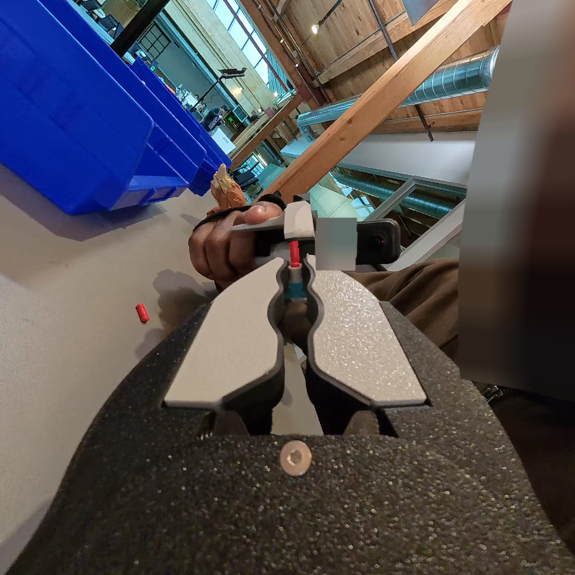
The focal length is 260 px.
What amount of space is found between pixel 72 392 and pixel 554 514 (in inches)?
12.19

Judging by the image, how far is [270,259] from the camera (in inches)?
8.82

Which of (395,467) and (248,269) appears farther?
(248,269)

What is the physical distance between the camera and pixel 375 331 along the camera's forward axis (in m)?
0.082

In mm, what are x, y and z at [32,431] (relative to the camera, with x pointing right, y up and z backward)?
(-99, -56, -109)

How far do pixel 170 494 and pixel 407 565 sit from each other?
0.039 meters

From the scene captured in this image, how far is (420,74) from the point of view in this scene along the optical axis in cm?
157.2

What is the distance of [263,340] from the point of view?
8.1 cm

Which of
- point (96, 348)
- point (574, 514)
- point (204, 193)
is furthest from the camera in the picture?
point (204, 193)

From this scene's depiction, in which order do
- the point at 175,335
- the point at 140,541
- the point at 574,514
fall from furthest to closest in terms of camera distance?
the point at 574,514 → the point at 175,335 → the point at 140,541

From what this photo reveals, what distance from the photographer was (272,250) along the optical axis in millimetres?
223

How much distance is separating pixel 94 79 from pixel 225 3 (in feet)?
23.211

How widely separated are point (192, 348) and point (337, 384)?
1.68 inches

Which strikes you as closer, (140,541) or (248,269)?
(140,541)

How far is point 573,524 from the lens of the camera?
6.76 inches

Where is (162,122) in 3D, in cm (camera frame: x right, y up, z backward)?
(-16.7, 22.4, -35.7)

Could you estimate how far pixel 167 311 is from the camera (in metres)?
0.228

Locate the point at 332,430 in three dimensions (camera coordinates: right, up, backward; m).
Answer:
(0.054, -0.167, -0.312)

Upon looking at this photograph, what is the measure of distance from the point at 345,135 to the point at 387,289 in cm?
160.2

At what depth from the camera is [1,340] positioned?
0.122 m

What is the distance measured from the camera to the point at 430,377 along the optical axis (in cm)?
6.9

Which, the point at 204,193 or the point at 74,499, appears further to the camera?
the point at 204,193
